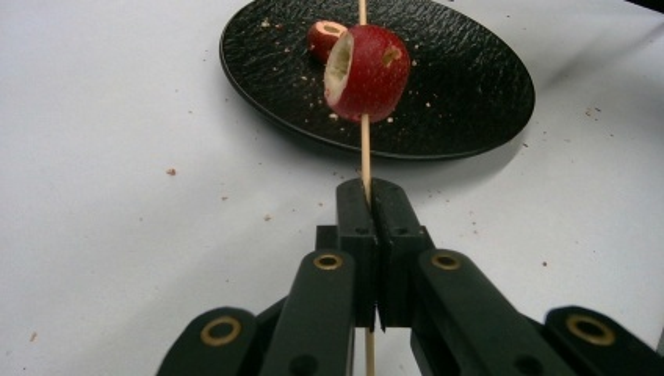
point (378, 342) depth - 126 mm
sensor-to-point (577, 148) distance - 223 mm
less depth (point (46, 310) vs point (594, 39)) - point (46, 310)
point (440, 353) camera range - 64 mm
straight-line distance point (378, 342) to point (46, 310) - 124 mm
